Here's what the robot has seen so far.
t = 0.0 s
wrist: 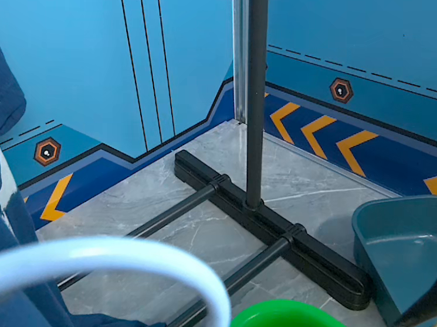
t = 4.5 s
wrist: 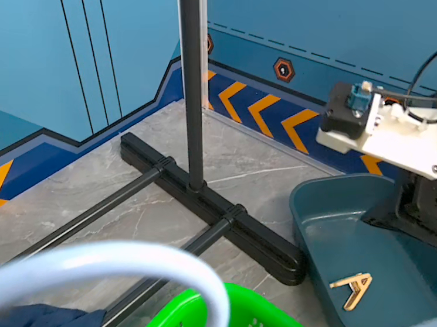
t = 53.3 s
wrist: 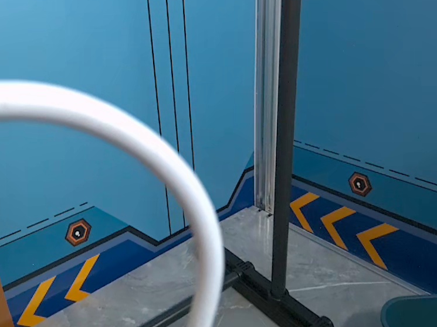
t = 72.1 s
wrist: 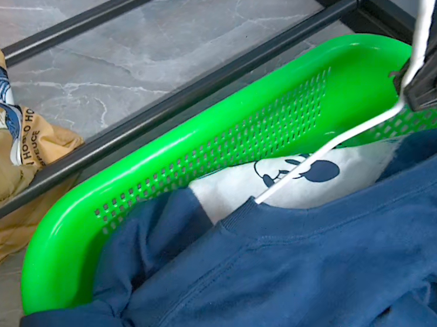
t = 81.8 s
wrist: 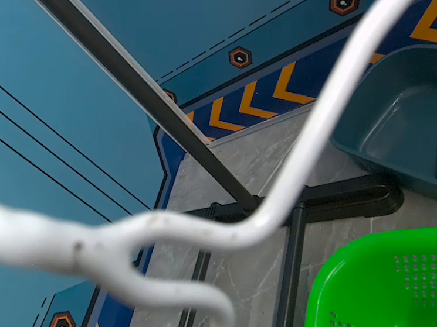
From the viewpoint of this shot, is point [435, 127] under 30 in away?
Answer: Yes.
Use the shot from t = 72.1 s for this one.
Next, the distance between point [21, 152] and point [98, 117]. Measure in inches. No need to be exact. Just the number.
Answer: 4
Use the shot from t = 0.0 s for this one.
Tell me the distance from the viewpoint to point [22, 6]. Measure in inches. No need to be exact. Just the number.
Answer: 20
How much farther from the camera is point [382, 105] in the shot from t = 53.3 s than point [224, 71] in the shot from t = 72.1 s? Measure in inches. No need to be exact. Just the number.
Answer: 11
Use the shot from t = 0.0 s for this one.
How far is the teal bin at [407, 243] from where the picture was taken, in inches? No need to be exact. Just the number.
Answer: 23
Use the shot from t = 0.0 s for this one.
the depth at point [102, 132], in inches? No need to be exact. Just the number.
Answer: 27
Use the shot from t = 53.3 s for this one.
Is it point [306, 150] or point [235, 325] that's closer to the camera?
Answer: point [235, 325]
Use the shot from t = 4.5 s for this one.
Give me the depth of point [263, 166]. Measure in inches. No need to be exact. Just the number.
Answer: 28
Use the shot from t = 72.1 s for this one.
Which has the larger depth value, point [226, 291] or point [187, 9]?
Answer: point [187, 9]
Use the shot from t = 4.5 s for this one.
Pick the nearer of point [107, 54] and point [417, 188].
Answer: point [417, 188]
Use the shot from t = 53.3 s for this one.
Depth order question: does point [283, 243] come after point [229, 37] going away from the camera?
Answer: No.
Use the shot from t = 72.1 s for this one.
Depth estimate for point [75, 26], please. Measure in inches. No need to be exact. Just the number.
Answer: 18
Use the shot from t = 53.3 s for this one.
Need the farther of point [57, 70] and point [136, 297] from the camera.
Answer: point [136, 297]
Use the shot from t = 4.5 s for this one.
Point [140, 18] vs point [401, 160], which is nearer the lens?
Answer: point [401, 160]
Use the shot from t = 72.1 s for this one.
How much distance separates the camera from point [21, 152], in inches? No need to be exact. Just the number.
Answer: 14
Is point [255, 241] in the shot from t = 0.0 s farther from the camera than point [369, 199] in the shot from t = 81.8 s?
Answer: Yes.
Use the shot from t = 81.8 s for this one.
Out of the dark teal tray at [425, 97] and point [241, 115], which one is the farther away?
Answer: point [241, 115]
